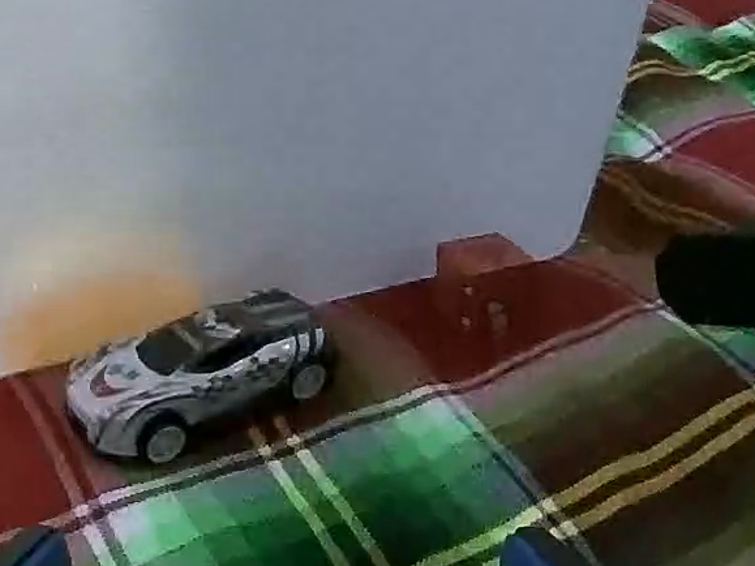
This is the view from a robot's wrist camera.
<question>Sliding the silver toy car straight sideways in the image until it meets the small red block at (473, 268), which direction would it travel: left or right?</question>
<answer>right</answer>
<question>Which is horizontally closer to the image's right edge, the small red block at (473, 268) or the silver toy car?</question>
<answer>the small red block</answer>
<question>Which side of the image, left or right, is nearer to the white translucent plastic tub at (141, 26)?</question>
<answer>left</answer>
